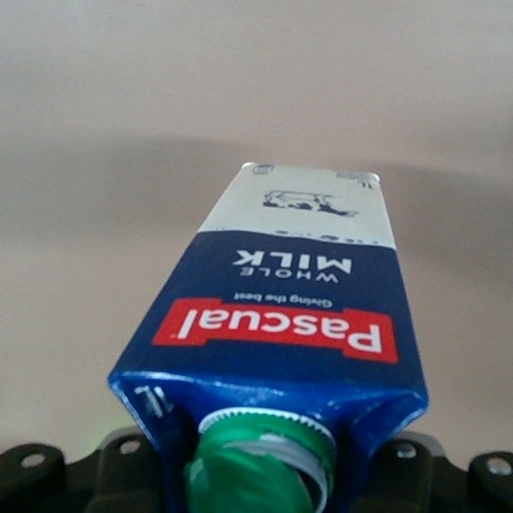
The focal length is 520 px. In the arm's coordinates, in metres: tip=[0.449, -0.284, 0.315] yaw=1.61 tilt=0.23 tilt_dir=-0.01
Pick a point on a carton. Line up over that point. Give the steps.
Carton: pixel (282, 321)
Where the gripper would land: (304, 181)
Offset right in the image: about 0.005 m, after correcting for the viewing angle (in raw pixels, the point is left of the landing spot)
Offset up in the image: about 0.049 m, after correcting for the viewing angle (in raw pixels, the point is below the landing spot)
Image right, in the arm's axes = (cos(yaw), sin(yaw)) = (cos(1.61), sin(1.61)) = (-0.039, 0.999)
Image up, in the arm's axes = (-sin(yaw), cos(yaw)) = (-0.999, -0.039)
Move = offset right * image right + offset up * image up = 0.005 * (-0.039, 0.999) + 0.049 * (-0.999, -0.039) = (-0.049, 0.003) m
Goal = tip + move = (0.449, -0.284) + (-0.049, 0.003) = (0.400, -0.281) m
Length of the move = sqrt((-0.049)^2 + 0.003^2) = 0.049 m
Already lined up (within 0.02 m)? 0.049 >= 0.02, so no
